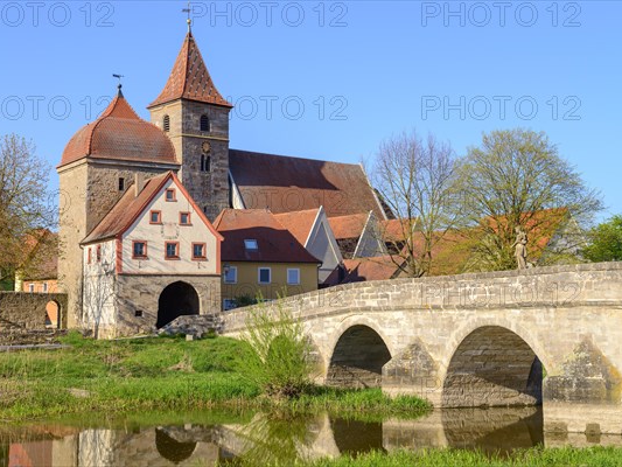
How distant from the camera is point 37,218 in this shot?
127 ft

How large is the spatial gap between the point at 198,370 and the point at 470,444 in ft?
44.4

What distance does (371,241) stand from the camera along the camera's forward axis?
55913mm

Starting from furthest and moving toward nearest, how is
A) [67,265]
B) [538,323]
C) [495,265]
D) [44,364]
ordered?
1. [67,265]
2. [495,265]
3. [44,364]
4. [538,323]

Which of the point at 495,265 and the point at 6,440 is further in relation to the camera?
the point at 495,265

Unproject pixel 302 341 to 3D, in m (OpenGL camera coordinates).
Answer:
(-0.22, -2.91, -24.59)

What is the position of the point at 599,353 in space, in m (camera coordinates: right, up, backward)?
(6.09, -2.53, -19.31)

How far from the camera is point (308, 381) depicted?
25766mm

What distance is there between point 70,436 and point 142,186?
85.1 ft

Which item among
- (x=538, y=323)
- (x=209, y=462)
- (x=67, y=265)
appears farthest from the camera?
(x=67, y=265)

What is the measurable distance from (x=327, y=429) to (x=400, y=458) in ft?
16.2

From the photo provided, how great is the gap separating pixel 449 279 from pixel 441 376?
8.80 feet

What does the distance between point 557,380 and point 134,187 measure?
29.3m

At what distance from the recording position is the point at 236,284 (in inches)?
1820

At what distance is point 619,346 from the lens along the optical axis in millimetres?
18906

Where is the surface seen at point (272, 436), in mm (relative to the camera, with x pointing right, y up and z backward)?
(-850, -4466, -20087)

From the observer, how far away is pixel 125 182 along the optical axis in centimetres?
4619

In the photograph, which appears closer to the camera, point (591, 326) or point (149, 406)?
point (591, 326)

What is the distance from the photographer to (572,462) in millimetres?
15677

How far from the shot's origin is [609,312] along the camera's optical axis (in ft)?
62.8

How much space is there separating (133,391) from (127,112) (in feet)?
92.8

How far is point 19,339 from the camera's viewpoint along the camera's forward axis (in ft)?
119

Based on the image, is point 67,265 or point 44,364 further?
point 67,265
